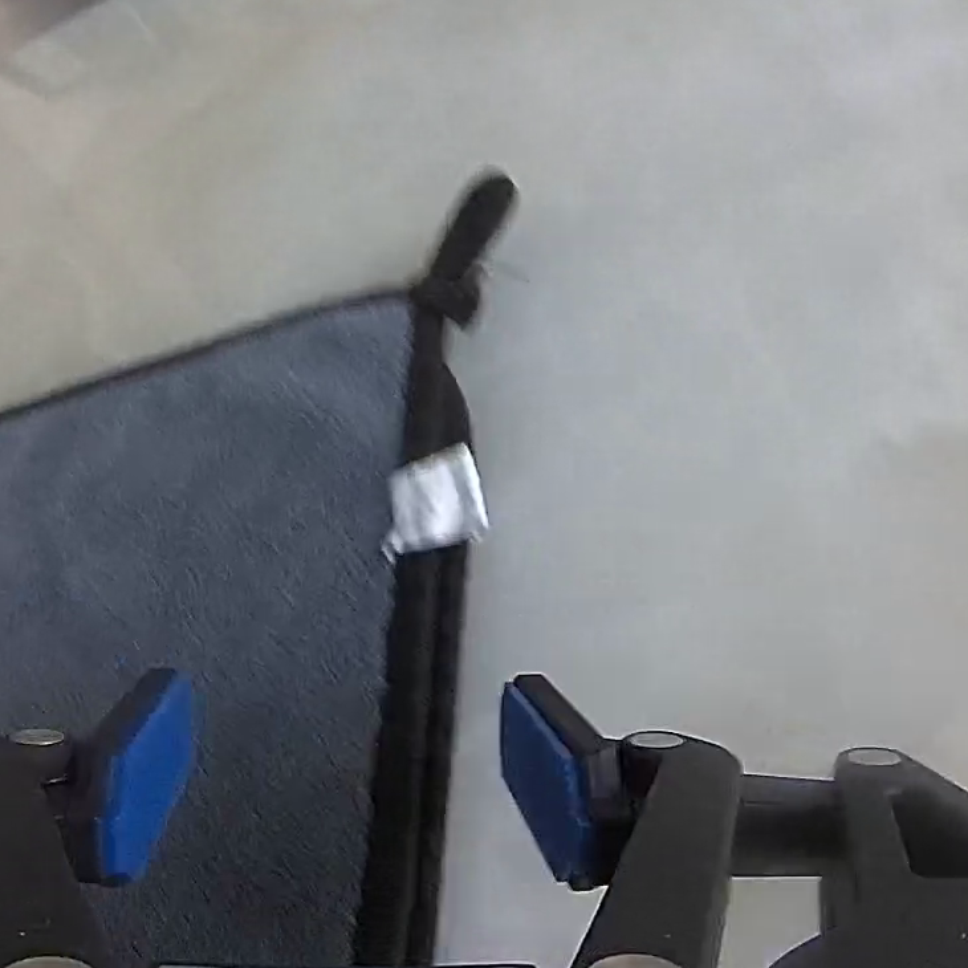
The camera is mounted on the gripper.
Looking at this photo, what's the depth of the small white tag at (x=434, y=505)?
204mm.
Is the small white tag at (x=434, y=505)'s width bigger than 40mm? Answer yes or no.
No.
